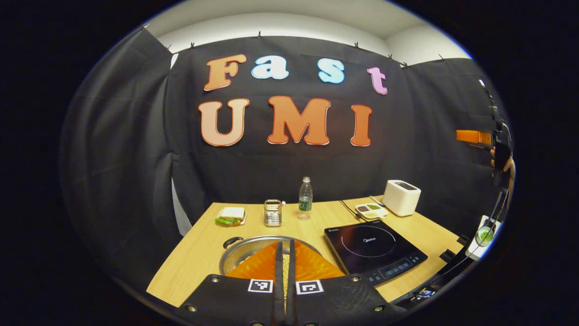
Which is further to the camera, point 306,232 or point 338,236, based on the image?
point 306,232

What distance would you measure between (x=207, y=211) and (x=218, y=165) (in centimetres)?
34.4

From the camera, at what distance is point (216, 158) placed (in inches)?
34.53

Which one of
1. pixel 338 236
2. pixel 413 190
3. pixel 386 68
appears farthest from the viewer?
pixel 386 68

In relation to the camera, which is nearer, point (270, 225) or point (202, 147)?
point (270, 225)

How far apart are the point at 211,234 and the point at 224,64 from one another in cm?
104.7

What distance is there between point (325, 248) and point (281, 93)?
35.01 inches

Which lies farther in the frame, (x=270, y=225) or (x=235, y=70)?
(x=235, y=70)

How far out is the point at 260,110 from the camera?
0.822m

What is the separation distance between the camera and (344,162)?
33.78 inches

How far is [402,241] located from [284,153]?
77.0cm

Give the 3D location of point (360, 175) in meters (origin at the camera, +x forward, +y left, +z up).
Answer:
(0.867, -0.436, -0.088)

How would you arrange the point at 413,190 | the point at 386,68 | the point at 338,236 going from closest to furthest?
1. the point at 338,236
2. the point at 413,190
3. the point at 386,68

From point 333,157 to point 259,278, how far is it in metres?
0.843

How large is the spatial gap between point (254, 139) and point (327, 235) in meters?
0.683

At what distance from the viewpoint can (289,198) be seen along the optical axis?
3.100 feet

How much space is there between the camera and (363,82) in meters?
0.730

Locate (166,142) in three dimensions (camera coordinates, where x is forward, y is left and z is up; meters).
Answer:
(0.701, 0.749, 0.150)

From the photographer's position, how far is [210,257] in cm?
35.9

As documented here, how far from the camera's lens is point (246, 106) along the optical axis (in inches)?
31.95

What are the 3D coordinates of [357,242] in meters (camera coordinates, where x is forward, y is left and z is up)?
(0.400, -0.226, -0.291)

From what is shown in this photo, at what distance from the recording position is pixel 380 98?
28.90 inches

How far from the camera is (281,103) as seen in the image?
0.815 metres
